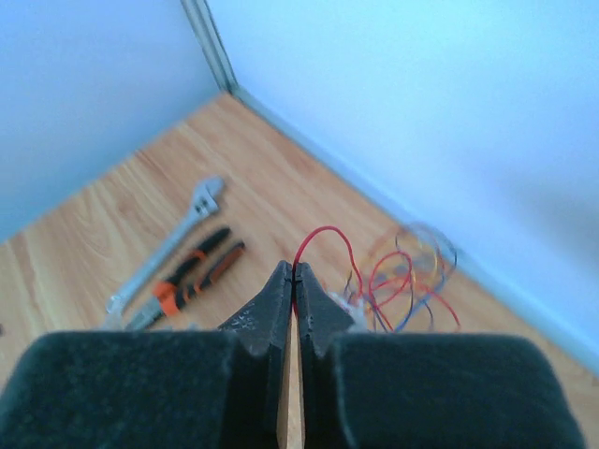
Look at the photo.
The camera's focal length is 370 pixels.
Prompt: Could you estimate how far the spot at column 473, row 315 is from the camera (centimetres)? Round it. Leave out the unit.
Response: 40

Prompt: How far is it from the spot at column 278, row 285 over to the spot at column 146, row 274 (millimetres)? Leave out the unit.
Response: 446

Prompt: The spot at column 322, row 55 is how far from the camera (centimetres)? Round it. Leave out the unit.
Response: 42

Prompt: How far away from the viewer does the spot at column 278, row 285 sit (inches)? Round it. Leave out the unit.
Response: 4

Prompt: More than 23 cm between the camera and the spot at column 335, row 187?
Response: yep

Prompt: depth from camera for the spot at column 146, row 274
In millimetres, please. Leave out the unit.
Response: 506

